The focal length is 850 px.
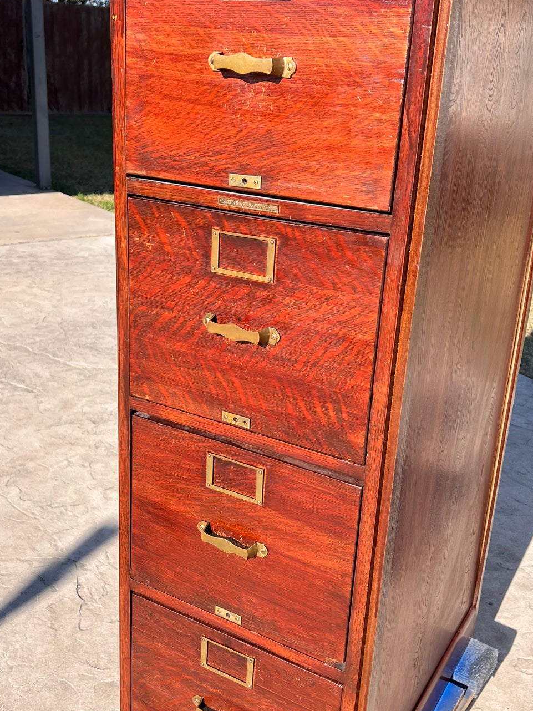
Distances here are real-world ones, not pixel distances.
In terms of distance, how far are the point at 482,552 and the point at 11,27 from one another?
14726 millimetres

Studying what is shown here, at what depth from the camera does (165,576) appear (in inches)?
65.1

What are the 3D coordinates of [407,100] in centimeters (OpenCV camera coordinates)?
(19, -34, 115)

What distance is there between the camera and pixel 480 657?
2197 mm

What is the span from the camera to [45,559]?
268 centimetres

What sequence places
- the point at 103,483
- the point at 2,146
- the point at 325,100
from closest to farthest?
1. the point at 325,100
2. the point at 103,483
3. the point at 2,146

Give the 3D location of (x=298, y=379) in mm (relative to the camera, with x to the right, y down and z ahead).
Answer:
(51, 38, 1355)

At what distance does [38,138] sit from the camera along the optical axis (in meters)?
7.97

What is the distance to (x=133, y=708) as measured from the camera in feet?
5.94

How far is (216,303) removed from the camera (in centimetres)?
140

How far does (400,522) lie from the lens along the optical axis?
1.45 meters

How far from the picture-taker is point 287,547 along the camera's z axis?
1463 millimetres

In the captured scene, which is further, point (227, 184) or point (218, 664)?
point (218, 664)

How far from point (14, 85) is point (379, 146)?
14.8m

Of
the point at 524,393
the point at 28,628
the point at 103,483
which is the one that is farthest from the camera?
the point at 524,393

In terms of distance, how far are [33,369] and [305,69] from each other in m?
3.16

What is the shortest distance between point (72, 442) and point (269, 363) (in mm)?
2210

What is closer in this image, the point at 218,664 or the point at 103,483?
the point at 218,664

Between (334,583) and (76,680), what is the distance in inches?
42.9

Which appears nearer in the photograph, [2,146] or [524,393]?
[524,393]

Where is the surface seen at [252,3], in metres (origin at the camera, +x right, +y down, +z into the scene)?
(-0.02, -0.50, 1.21)

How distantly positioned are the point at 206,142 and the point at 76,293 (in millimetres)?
4041

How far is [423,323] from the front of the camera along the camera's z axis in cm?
131
